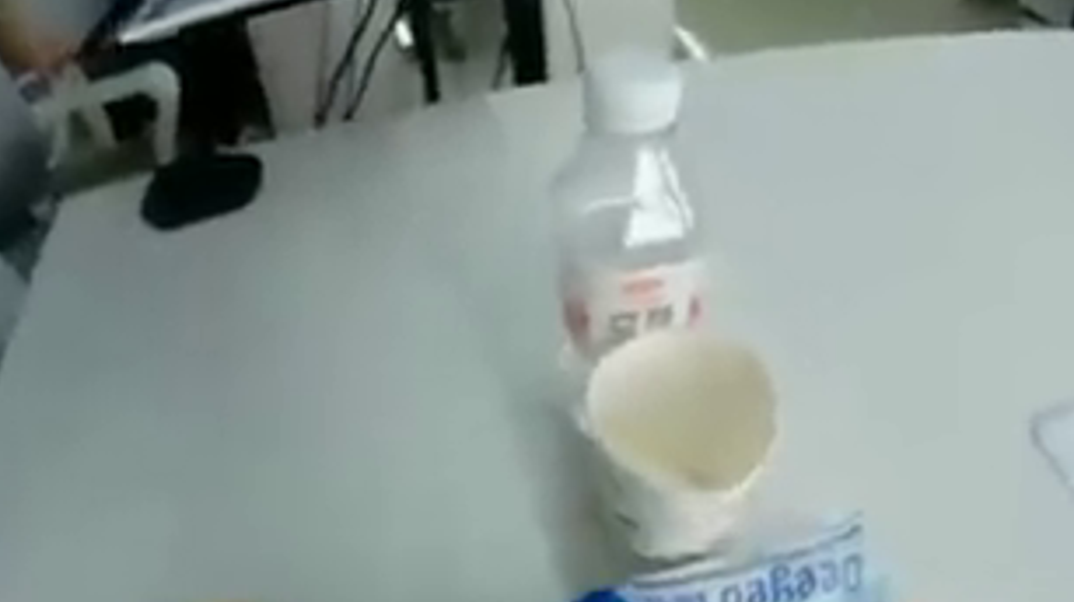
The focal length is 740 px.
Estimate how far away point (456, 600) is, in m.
0.281
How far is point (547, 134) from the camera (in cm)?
55.9
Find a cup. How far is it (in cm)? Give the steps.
Location: (680, 407)
Opposite edges: (592, 444), (771, 444)
Apparent size = 771 - 592 = 179 px
Real size ≈ 6.0 cm
Depth = focal length × real size / apparent size = 740 × 6.0 / 179 = 24.8 cm
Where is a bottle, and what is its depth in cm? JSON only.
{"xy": [627, 225], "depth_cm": 25.6}
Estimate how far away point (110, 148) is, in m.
1.447
